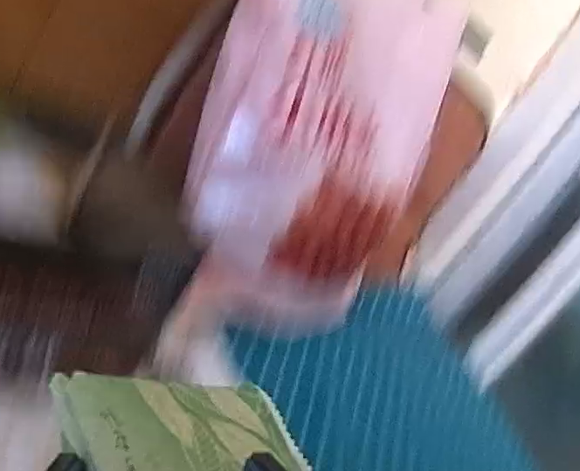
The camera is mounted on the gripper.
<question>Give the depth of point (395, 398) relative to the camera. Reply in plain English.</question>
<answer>Estimated at 43.5 cm.</answer>
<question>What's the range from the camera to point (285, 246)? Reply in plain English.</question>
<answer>Estimated at 38.9 cm.</answer>
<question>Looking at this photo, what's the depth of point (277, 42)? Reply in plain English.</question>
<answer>Maybe 34.1 cm.</answer>
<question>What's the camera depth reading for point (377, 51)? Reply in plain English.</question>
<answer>Close to 40.0 cm.</answer>
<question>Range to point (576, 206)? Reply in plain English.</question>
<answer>Roughly 67.4 cm.</answer>
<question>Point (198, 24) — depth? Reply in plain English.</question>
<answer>Depth: 43.5 cm.</answer>
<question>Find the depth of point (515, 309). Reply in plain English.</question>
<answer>It's 66.1 cm away.</answer>
